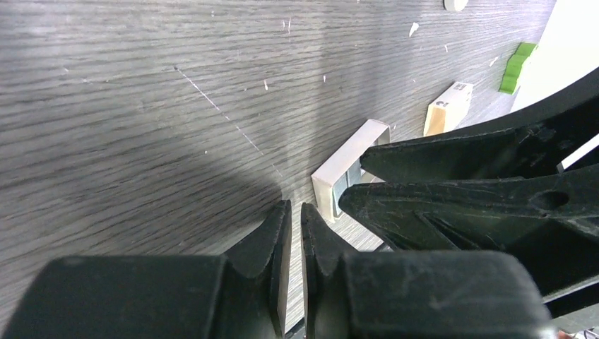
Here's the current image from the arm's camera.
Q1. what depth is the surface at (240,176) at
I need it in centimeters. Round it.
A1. 12 cm.

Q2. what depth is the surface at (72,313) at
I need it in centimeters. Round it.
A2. 3 cm.

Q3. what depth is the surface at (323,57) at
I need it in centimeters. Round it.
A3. 13 cm.

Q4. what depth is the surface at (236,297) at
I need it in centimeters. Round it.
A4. 4 cm.

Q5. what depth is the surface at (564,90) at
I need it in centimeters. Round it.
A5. 13 cm.

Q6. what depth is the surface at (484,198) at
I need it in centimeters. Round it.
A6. 11 cm.

